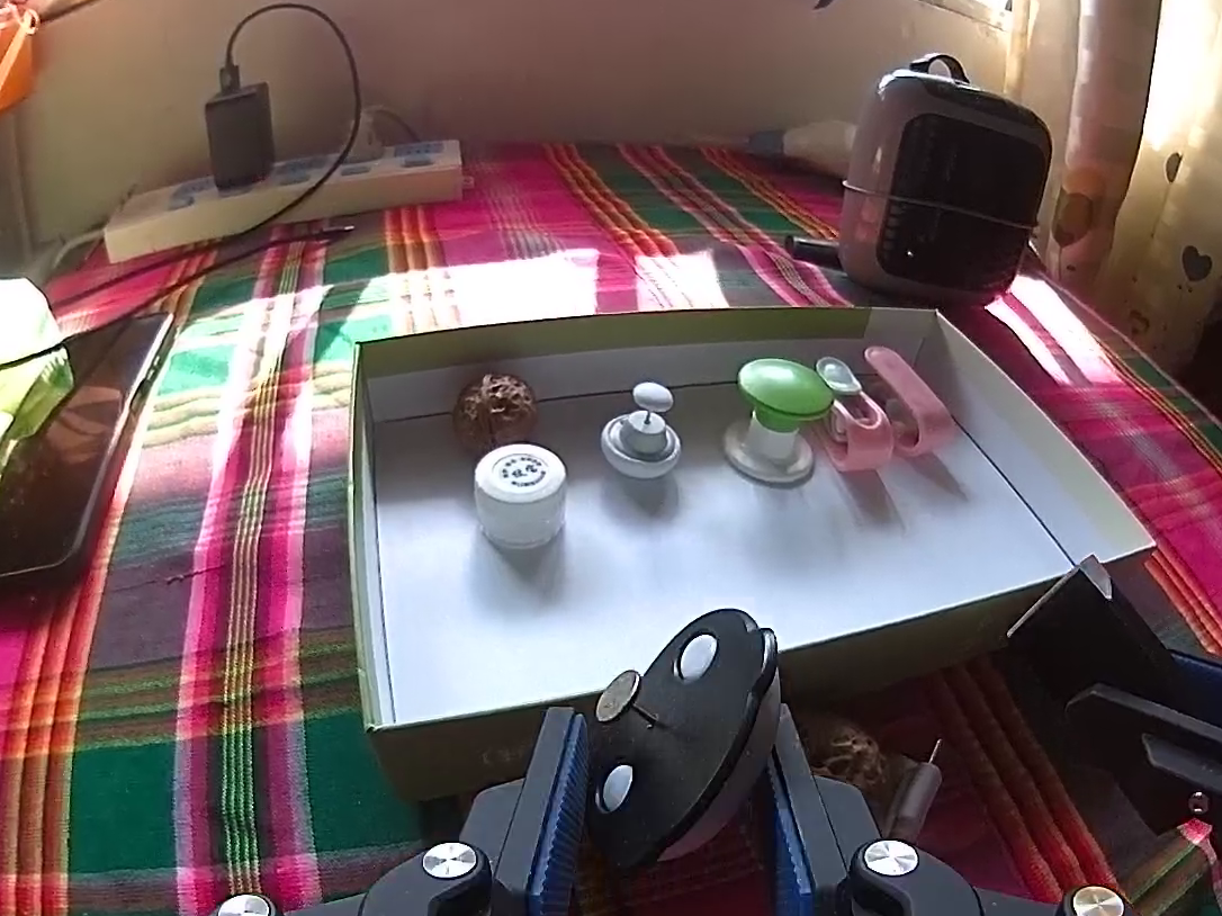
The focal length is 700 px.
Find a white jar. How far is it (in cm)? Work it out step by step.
Location: (520, 496)
Endpoints: (519, 443), (519, 551)
Apparent span = 551 − 443 = 108 px
Real span ≈ 3.2 cm
Distance from the camera = focal length × real span ÷ apparent span = 700 × 3.2 ÷ 108 = 20.7 cm
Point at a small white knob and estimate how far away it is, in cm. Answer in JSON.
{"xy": [643, 439], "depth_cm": 22.0}
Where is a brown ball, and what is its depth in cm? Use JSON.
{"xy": [495, 402], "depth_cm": 21.4}
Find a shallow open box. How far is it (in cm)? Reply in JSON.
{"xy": [396, 640], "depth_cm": 17.5}
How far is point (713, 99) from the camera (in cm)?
52.1
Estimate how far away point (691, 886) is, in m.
0.14
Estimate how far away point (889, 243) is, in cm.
33.9
